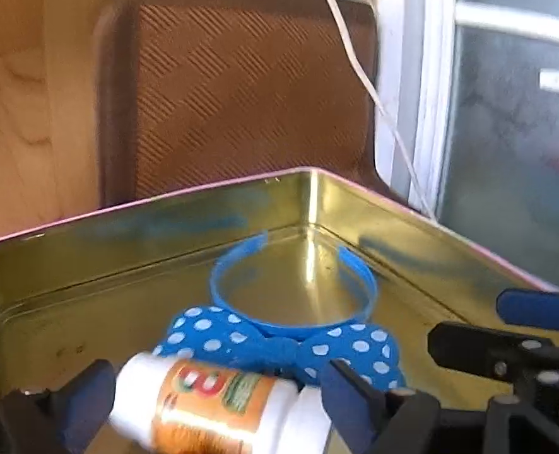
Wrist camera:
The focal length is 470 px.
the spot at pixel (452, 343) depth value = 17.2 cm.
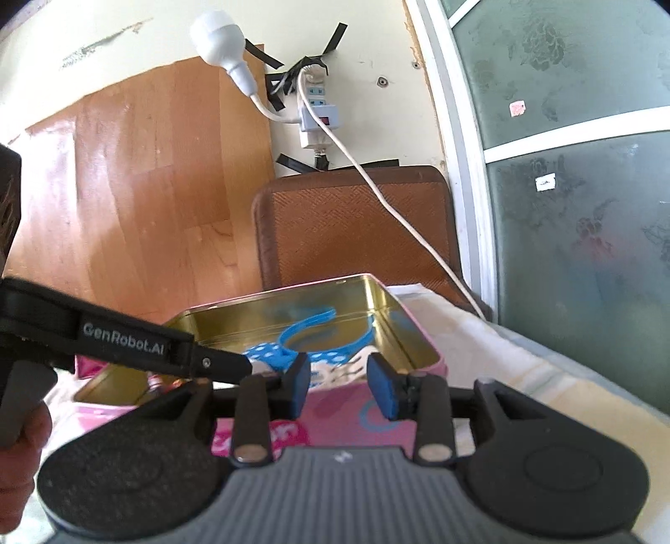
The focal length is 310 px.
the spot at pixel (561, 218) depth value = 32.6 cm.
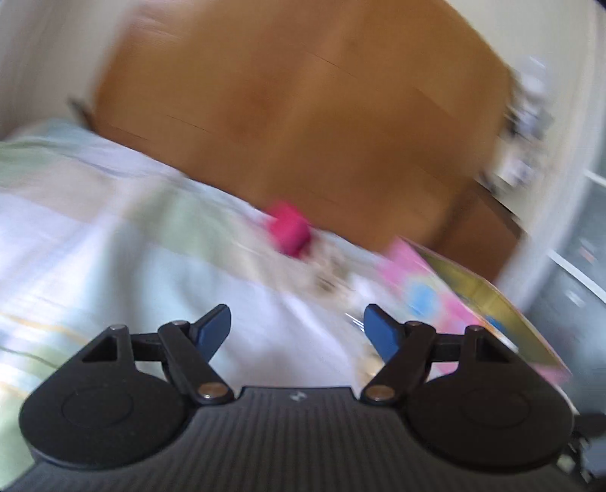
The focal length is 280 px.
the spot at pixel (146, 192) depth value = 27.9 cm.
